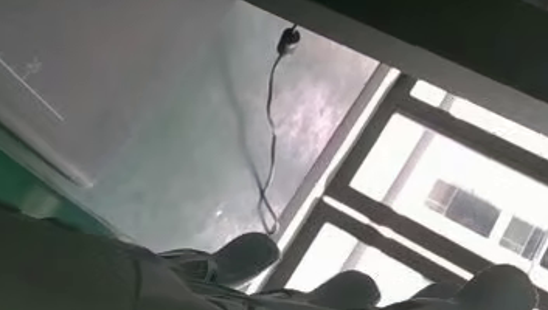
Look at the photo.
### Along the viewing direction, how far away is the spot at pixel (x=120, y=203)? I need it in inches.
Depth: 19.8 in.

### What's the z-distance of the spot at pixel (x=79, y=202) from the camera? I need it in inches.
About 18.2 in.

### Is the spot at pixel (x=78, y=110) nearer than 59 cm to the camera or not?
Yes

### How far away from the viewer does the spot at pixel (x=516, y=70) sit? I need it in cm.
It's 32.0 cm away.

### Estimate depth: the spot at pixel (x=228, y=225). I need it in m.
That's 0.697 m.

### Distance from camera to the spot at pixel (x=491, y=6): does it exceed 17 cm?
Yes

